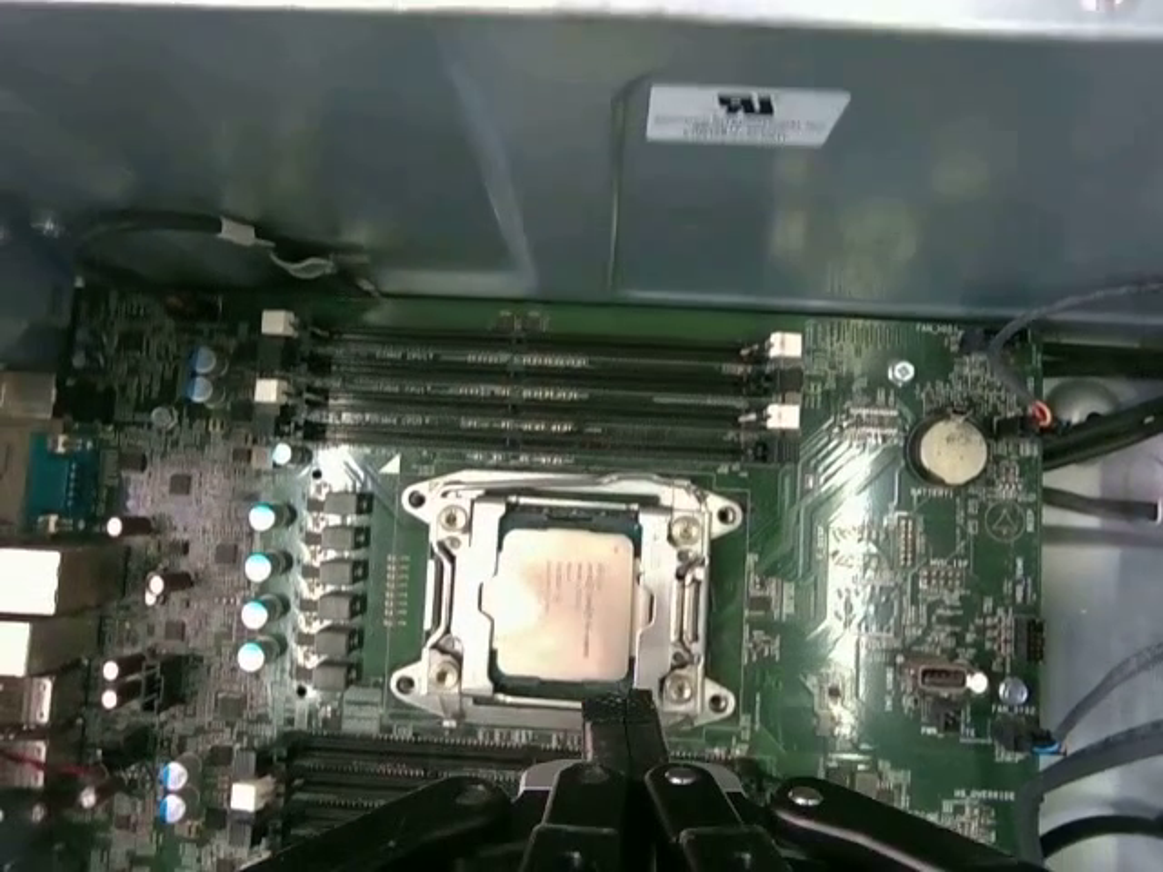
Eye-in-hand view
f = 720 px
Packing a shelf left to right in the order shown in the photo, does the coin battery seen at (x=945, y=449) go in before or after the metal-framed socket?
After.
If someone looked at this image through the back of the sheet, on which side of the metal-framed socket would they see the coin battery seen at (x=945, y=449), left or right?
Left.
